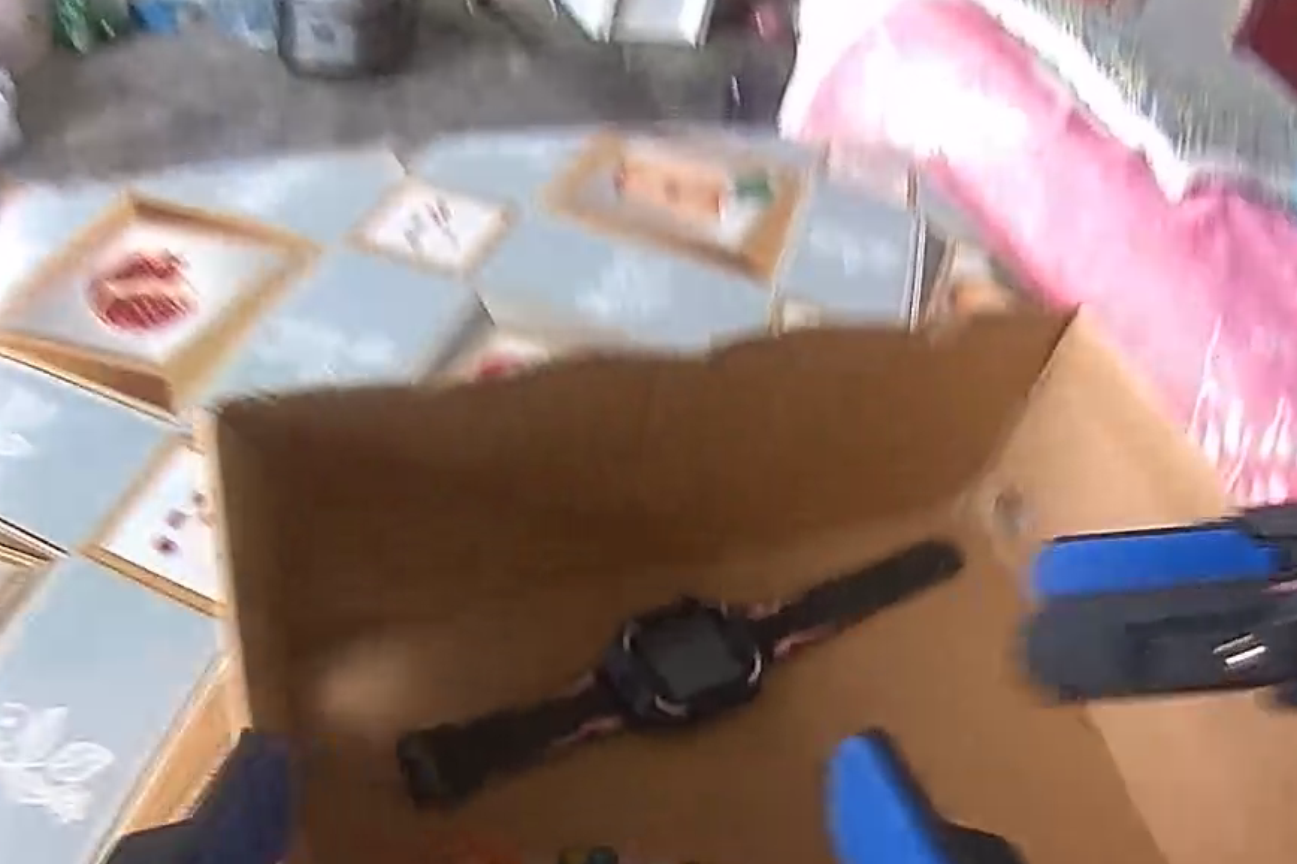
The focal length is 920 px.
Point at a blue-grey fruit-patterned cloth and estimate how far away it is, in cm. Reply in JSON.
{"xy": [60, 591], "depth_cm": 30.0}
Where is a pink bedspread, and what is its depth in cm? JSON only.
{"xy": [1076, 142], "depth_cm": 56.4}
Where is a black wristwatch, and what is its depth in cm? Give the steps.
Location: (680, 665)
Opposite edges: (657, 608), (705, 724)
Span in pixels = √((705 - 657)² + (724 - 608)²) = 126 px
Actual span ≈ 4.2 cm
Depth = focal length × actual span / span in pixels = 920 × 4.2 / 126 = 30.7 cm
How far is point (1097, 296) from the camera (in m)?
0.505
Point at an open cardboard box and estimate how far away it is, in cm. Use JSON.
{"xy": [404, 546], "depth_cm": 27.7}
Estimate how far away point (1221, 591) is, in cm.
12.1
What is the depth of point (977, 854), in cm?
8.6
